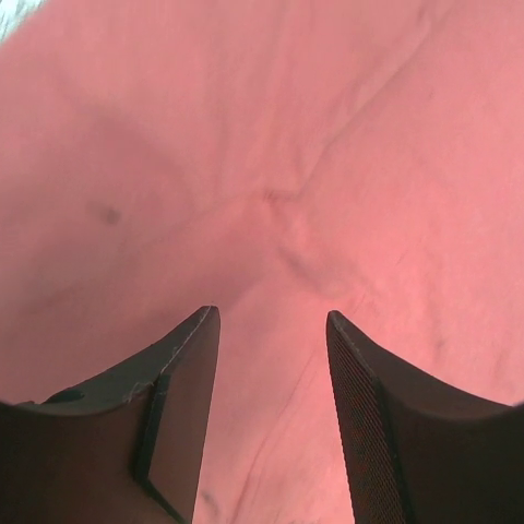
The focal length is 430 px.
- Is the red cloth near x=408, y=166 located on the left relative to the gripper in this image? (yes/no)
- No
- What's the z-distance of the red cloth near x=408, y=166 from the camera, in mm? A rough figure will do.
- 209 millimeters
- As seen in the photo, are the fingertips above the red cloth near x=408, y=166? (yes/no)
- No
